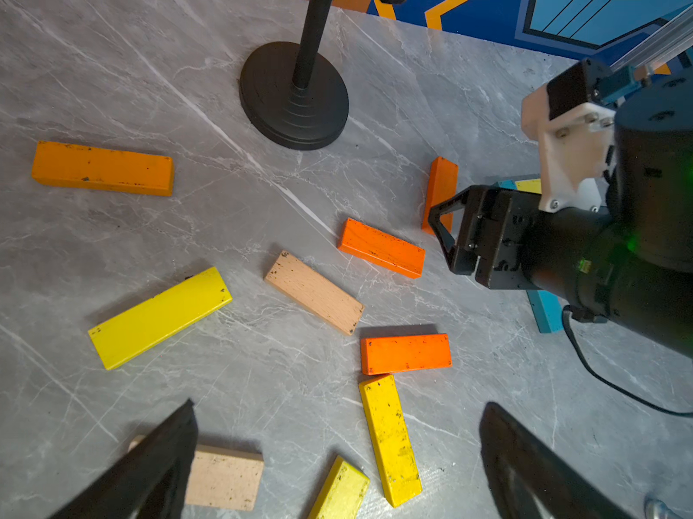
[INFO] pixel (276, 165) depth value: 11.2in
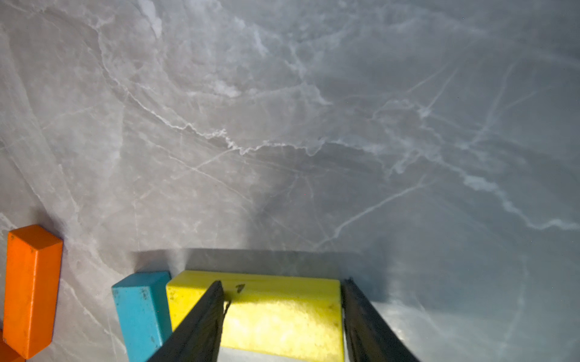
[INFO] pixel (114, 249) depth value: 5.3in
